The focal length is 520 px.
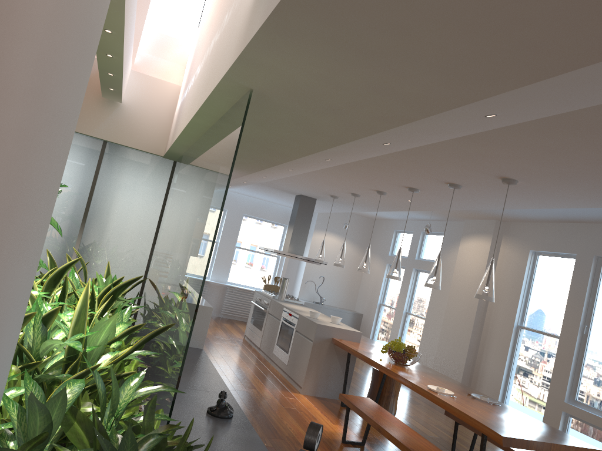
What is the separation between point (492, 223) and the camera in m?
7.45

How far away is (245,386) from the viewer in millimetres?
5801

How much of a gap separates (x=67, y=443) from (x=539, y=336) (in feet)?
19.0

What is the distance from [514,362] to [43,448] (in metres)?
6.22

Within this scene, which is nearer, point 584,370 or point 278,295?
point 584,370

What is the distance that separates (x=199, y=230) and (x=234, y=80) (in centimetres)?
92

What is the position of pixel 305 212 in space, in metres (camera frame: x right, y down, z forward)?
(0.07, -0.20, 8.36)

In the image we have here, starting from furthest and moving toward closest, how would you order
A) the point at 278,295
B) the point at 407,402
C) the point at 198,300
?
1. the point at 278,295
2. the point at 407,402
3. the point at 198,300

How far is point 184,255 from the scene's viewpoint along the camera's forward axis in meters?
3.31

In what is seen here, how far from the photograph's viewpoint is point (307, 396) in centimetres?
601

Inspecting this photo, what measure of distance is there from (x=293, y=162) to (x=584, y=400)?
418 cm

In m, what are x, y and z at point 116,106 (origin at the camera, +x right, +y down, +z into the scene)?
(-1.99, -1.29, 5.64)

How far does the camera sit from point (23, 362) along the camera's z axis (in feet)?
8.41

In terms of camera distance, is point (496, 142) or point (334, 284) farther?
point (334, 284)

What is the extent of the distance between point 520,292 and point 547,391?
1.27m

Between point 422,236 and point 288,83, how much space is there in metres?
7.41

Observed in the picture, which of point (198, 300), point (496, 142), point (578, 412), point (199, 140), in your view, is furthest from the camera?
point (578, 412)

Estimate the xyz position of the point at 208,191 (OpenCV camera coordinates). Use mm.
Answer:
(-537, -200, 3026)

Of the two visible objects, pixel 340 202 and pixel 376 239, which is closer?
pixel 340 202

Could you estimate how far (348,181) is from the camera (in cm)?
605

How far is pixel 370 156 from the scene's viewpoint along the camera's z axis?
14.6 ft

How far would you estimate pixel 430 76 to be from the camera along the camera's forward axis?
1.90 metres

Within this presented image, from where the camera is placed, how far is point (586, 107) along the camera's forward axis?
8.13 ft
